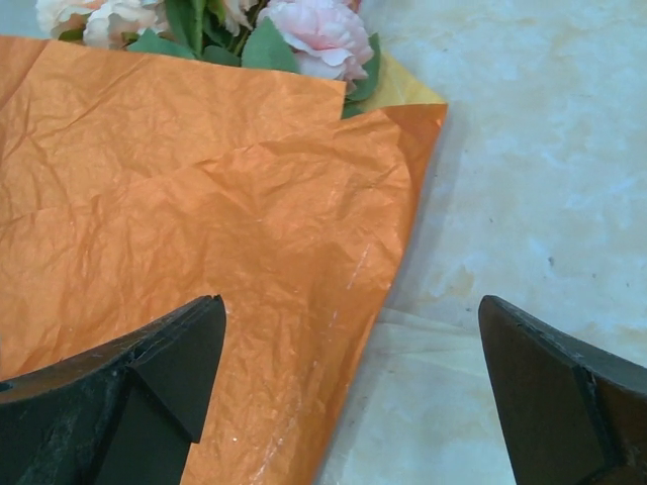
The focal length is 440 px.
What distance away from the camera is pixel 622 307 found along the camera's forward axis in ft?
0.785

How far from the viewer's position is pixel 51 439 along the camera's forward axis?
6.9 cm

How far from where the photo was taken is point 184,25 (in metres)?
0.298

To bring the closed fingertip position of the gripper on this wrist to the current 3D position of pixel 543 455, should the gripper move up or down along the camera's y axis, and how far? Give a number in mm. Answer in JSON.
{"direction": "down", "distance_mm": 27}

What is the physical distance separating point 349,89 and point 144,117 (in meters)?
0.132

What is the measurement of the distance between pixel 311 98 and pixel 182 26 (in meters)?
0.112

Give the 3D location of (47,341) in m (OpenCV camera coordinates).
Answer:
(-0.167, 0.060, 0.277)

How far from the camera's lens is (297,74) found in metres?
0.258

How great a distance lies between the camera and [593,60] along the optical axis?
302mm

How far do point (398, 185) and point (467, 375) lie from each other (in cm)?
11.6

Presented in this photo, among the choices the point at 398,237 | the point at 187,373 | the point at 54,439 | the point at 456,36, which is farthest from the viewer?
the point at 456,36

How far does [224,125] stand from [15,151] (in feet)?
0.448

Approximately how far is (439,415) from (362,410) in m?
0.043

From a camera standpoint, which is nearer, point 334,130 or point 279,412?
point 279,412

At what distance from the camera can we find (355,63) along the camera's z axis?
0.898ft

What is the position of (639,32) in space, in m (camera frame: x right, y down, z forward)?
(0.235, -0.157, 0.304)

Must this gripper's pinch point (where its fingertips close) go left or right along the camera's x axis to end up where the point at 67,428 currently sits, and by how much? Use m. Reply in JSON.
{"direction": "left", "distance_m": 0.049}

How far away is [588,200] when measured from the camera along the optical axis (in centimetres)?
26.6

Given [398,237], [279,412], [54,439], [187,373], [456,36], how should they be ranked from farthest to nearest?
[456,36] → [398,237] → [279,412] → [187,373] → [54,439]

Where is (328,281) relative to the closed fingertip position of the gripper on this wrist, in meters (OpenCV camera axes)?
(-0.006, 0.001, 0.102)

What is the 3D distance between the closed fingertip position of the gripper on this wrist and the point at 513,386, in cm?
5.8

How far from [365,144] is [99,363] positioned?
0.643 feet

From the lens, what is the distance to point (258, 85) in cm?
26.4

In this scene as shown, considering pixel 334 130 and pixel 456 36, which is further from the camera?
pixel 456 36

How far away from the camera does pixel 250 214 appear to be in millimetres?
264

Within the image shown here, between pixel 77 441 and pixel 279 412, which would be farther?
pixel 279 412

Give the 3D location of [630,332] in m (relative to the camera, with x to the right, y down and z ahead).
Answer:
(0.176, 0.052, 0.234)
